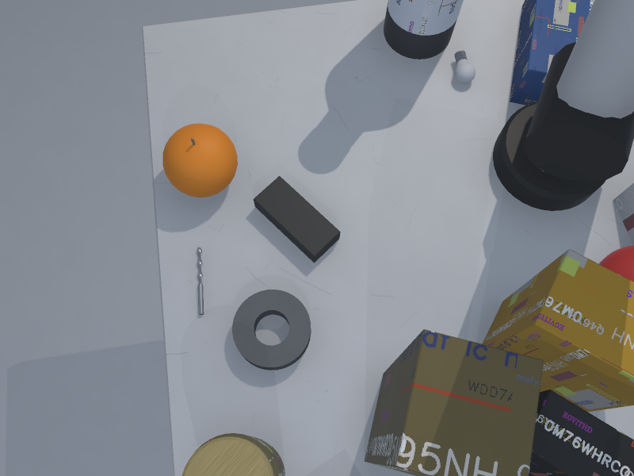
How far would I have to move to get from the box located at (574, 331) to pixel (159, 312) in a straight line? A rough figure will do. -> 116 centimetres
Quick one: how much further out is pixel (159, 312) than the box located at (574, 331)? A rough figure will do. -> 102 centimetres
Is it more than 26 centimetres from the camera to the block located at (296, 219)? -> Yes
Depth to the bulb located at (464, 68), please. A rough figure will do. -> 63 centimetres
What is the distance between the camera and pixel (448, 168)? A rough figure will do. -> 61 centimetres
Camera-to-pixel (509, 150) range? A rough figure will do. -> 58 centimetres
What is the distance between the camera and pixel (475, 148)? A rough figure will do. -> 62 centimetres
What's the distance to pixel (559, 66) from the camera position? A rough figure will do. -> 51 centimetres
